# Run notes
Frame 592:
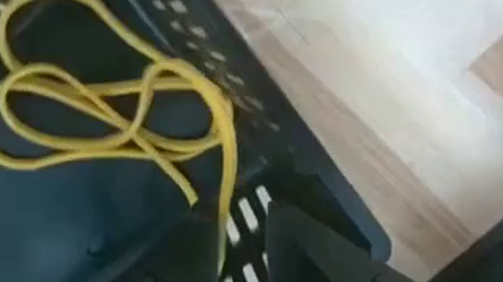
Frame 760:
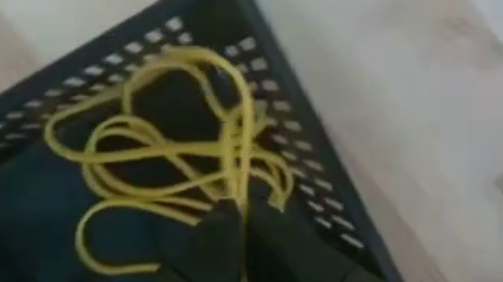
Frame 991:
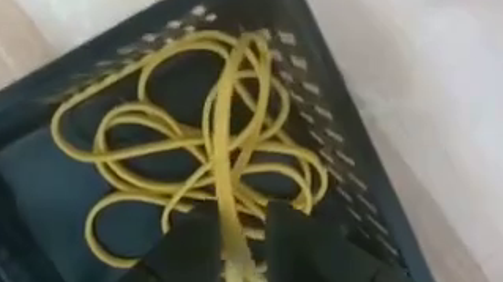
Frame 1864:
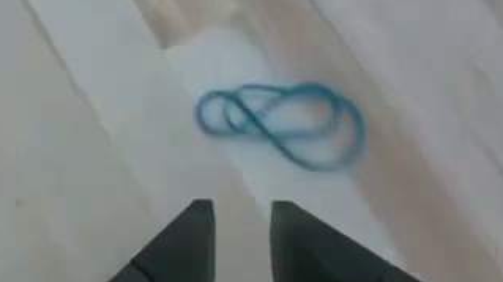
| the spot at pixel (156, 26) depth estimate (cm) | 25 |
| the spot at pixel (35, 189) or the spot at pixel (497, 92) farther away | spot at pixel (497, 92) |
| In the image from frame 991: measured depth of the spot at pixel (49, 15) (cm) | 16 |
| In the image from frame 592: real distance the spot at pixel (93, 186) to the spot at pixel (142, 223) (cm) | 2 |
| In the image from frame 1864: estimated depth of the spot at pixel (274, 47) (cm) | 25 |
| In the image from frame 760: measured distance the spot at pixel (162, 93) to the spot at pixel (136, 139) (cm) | 2 |
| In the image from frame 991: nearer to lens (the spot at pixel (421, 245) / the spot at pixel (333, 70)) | spot at pixel (333, 70) |
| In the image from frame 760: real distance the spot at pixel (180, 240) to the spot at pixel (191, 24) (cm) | 9 |
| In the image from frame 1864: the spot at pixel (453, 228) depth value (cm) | 25 |
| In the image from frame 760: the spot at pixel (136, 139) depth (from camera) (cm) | 19 |
